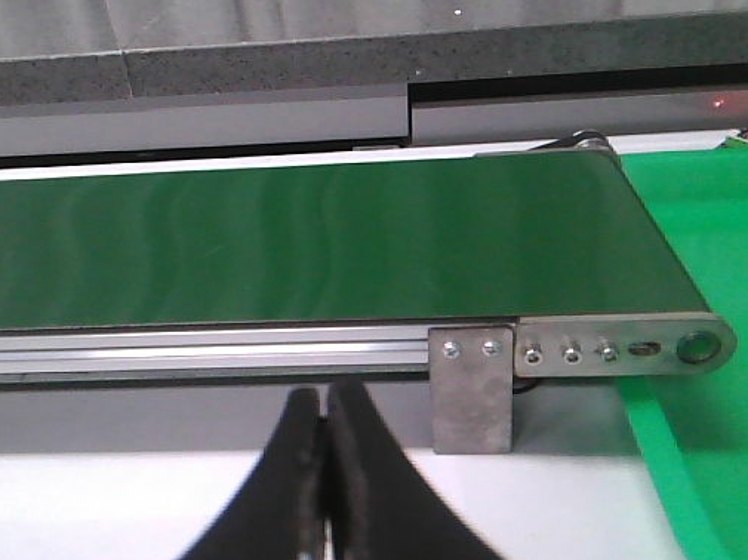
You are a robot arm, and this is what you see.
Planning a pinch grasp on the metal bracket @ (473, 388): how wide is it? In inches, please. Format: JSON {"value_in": 1.3}
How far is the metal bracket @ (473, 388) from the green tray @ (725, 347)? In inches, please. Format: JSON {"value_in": 3.7}
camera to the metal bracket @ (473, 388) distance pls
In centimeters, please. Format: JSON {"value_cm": 29.7}
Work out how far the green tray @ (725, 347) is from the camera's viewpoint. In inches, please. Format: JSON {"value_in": 10.7}
